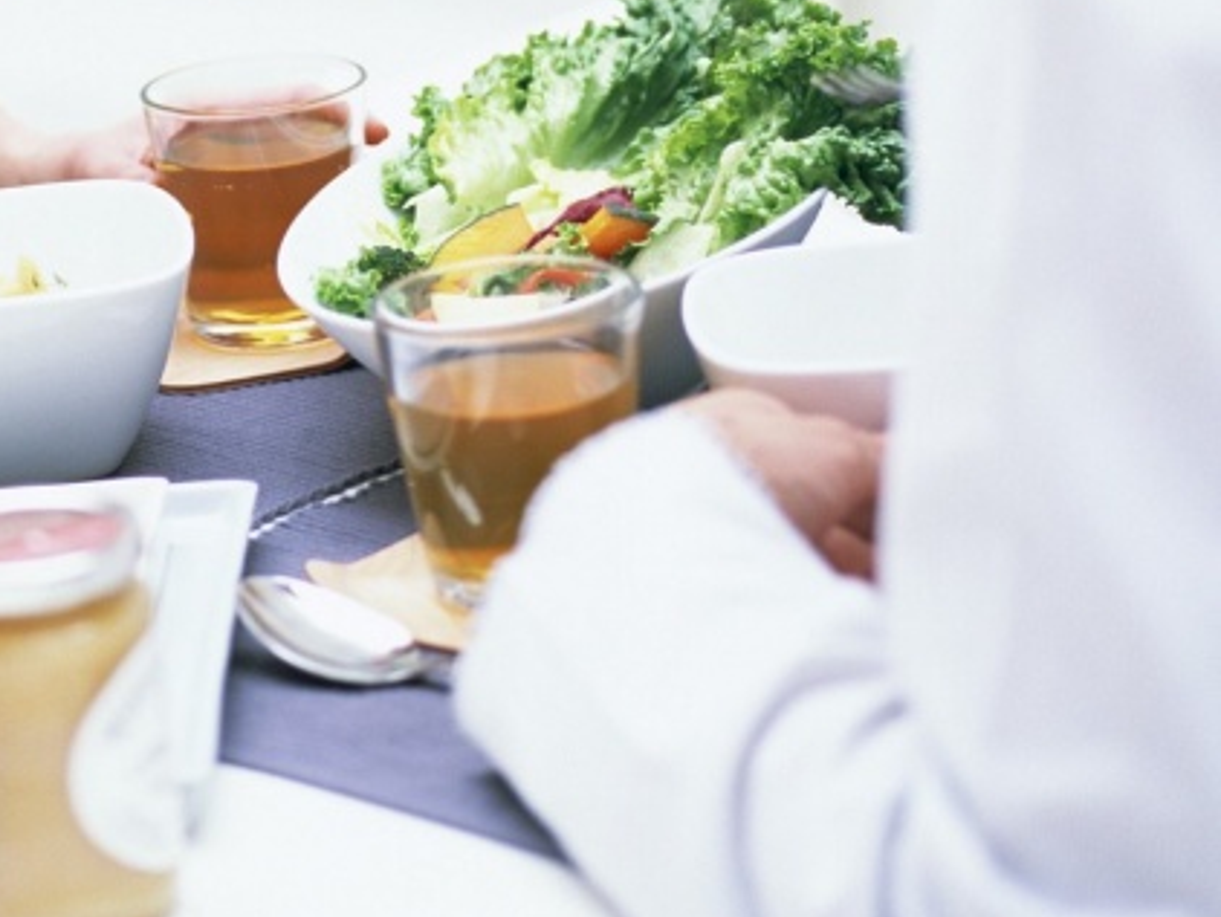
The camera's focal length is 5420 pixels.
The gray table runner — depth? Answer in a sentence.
Seen from the camera, the gray table runner lies at a depth of 1.95 m.

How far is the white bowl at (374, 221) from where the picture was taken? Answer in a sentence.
The white bowl at (374, 221) lies at roughly 2.06 m from the camera.

